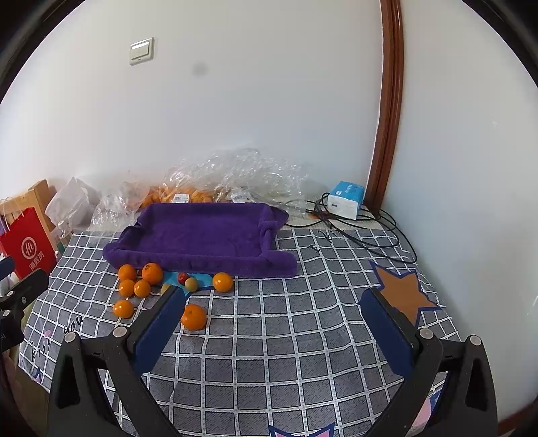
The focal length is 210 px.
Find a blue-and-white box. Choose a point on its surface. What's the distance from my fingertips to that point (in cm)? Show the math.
Where the fingertips would meet: pixel (274, 286), depth ~ 12.9 cm
Blue-and-white box: pixel (344, 201), depth ~ 54.0 cm
Ahead = object depth - fingertip depth = 54.0 - 12.9 = 41.1 cm
Right of the fingertips ~ 19.5 cm
Down from the fingertips ~ -11.2 cm
Total distance = sqrt(ahead**2 + right**2 + down**2) = sqrt(41.1**2 + 19.5**2 + (-11.2)**2) = 46.8 cm
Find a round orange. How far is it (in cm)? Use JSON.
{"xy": [193, 319], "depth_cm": 26.6}
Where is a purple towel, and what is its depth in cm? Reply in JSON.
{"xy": [230, 238], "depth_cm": 45.4}
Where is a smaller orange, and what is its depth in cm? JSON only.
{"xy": [124, 310], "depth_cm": 25.7}
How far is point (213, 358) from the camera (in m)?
0.24
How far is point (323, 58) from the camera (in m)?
0.46
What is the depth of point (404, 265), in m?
0.41
